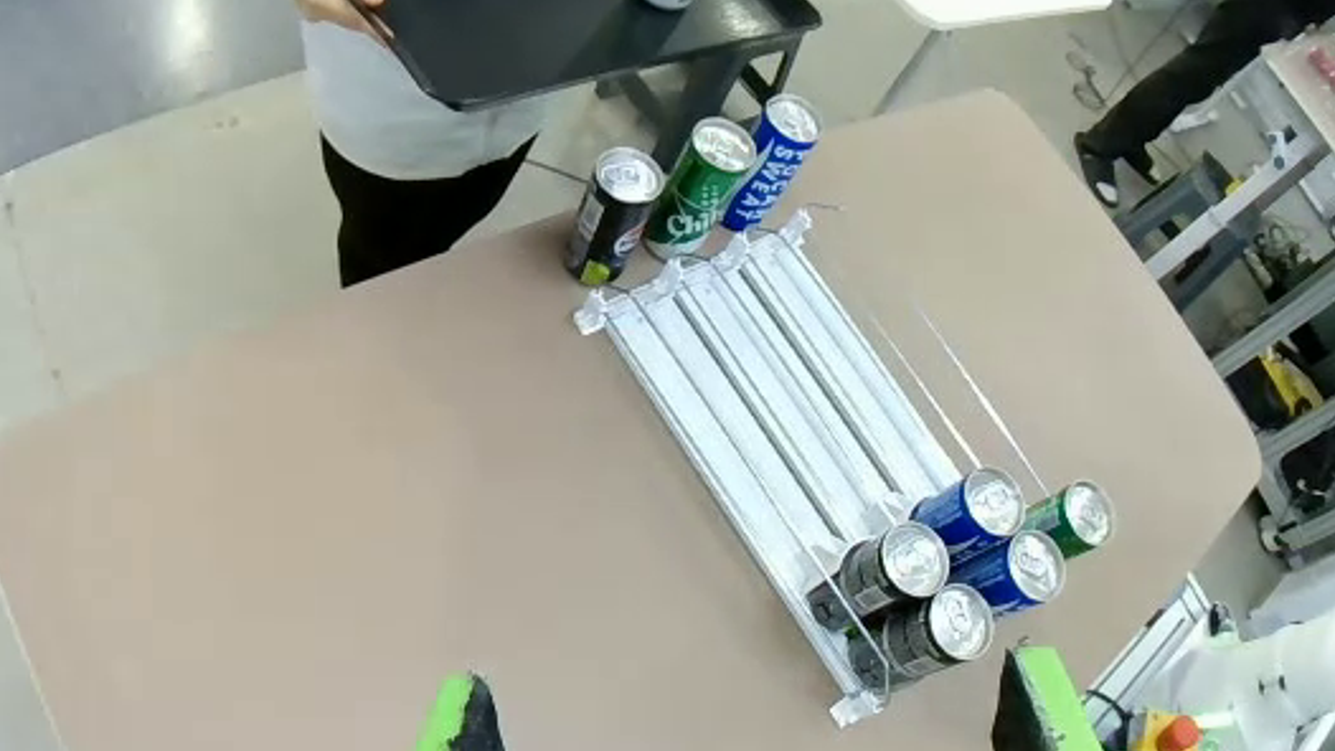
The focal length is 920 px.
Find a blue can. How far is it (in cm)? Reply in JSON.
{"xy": [975, 516], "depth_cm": 59.9}
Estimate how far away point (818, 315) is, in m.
0.801
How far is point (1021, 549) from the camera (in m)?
0.599
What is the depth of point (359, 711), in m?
0.551
